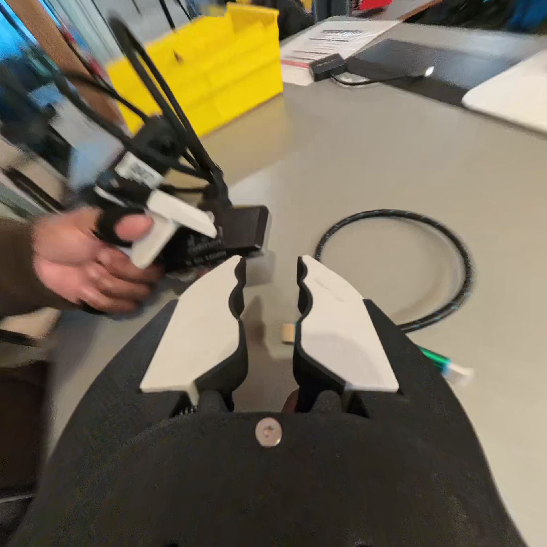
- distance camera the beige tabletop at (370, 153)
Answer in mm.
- approx. 292mm
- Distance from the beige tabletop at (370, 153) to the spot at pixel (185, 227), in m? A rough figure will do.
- approx. 0.25m
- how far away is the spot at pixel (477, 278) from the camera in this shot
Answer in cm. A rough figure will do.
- approx. 18cm
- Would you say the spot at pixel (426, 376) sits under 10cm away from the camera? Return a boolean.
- true
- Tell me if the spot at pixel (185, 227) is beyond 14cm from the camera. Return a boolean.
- true
